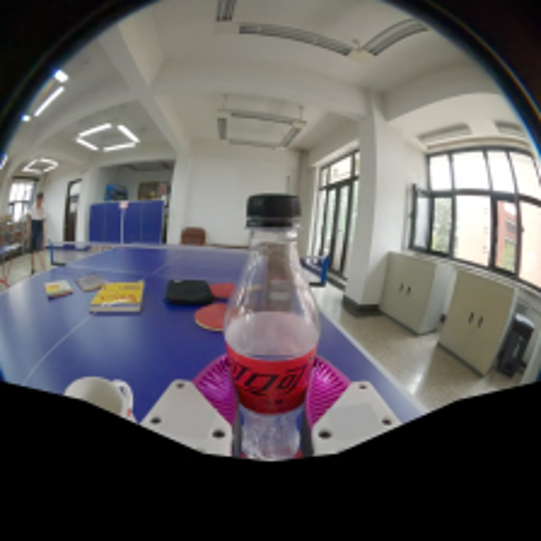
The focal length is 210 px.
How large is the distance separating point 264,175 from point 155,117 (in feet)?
12.804

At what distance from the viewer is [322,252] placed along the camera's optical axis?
18.086ft

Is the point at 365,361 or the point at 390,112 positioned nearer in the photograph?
the point at 365,361

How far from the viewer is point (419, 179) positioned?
9.303ft

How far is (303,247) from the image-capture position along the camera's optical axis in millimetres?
6341

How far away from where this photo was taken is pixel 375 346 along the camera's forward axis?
6.333 ft

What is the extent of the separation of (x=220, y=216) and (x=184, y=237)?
1274 mm

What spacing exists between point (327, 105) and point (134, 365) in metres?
3.519

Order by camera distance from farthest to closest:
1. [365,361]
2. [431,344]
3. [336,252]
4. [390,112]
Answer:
[336,252], [390,112], [431,344], [365,361]

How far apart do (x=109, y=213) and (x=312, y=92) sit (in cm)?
640.5

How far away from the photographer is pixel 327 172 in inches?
208.00

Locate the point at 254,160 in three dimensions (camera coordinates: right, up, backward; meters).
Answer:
(-0.491, 3.337, -5.851)

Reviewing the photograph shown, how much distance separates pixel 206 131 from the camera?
4.696m

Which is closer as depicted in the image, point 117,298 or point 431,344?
point 117,298

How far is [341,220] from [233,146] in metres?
3.985

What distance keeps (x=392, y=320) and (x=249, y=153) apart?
582.9 cm

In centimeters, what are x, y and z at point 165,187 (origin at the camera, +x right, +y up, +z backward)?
(-327.8, 256.9, -562.5)

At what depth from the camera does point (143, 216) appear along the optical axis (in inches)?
208.08

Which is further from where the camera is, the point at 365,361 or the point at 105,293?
the point at 105,293

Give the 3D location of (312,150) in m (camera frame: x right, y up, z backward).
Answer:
(1.248, 3.540, -5.504)

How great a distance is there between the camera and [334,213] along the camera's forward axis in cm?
490.1

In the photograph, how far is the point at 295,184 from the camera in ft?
20.594

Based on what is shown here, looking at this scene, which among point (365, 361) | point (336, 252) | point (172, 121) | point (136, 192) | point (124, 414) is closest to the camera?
point (124, 414)
